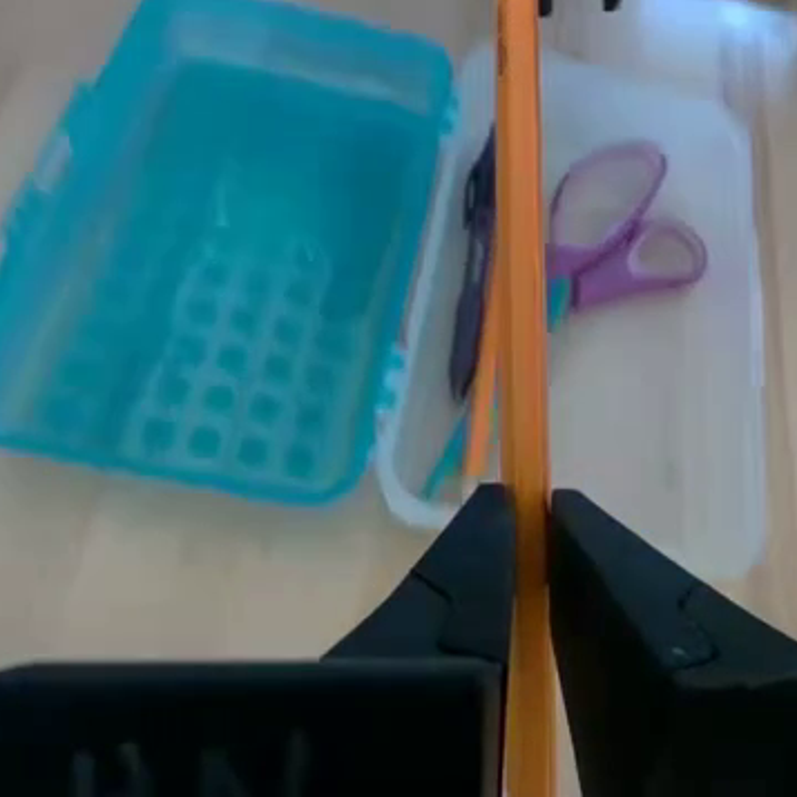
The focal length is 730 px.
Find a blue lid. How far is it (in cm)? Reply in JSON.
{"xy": [181, 331], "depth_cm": 27.4}
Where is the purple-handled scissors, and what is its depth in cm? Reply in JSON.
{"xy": [628, 253], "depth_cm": 32.9}
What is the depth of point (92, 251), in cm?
28.2
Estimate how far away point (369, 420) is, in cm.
27.4
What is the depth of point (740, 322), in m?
0.328
